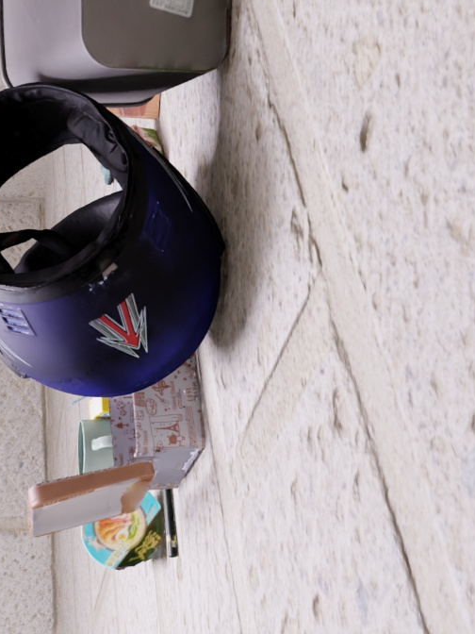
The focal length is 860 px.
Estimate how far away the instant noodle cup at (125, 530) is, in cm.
117.5
